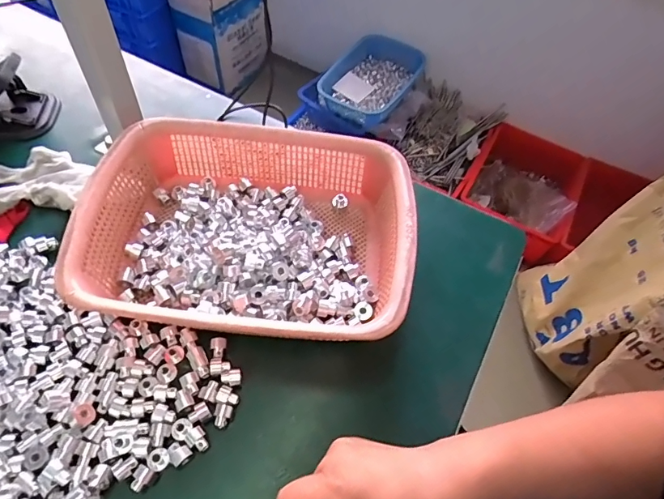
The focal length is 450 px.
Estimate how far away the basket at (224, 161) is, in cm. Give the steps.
Endpoints: (71, 211), (417, 250)
Physical size ≈ 33.8 cm
Size in the image = sqrt((417 - 71)^2 + (250 - 211)^2) = 348 px
Depth = focal length * physical size / size in the image = 450 * 33.8 / 348 = 43.7 cm
